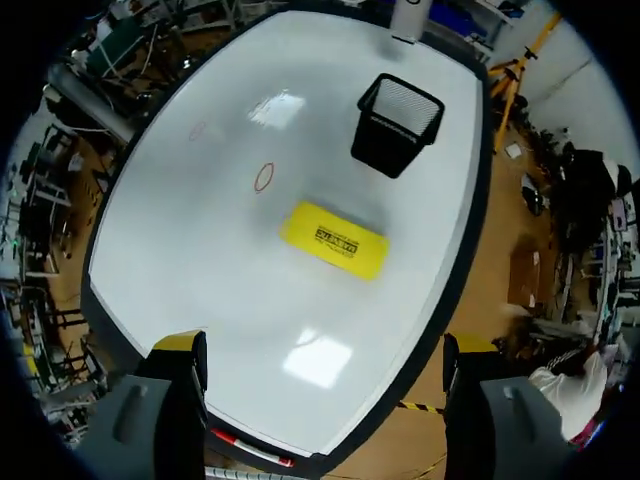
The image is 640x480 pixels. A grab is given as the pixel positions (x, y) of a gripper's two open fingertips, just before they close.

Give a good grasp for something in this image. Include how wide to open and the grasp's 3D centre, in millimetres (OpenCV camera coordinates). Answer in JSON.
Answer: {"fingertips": [[322, 270], [347, 215]], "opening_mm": 70, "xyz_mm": [12, -2, 239]}

